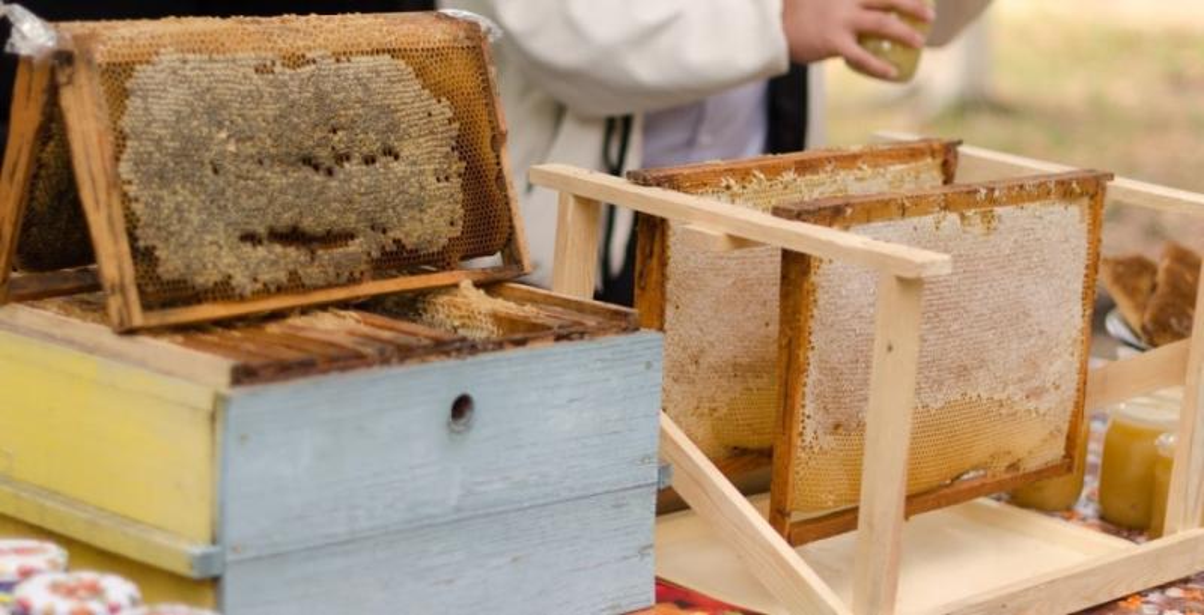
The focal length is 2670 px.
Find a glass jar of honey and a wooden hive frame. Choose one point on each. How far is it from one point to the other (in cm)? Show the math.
Glass jar of honey: at (1132, 460), depth ≈ 305.3 cm
Wooden hive frame: at (727, 242), depth ≈ 264.8 cm
Difference across the image ≈ 53.8 cm
Depth difference = 305.3 - 264.8 = 40.5 cm
Straight-line distance = sqrt(difference across the image^2 + depth difference^2) = sqrt(53.8^2 + 40.5^2) = 67.3 cm
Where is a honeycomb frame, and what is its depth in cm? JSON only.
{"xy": [927, 421], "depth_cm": 277.0}
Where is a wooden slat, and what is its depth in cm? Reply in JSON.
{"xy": [744, 221], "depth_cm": 262.4}
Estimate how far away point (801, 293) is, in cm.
264.7
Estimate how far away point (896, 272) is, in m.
2.506
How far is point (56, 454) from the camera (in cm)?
243.2
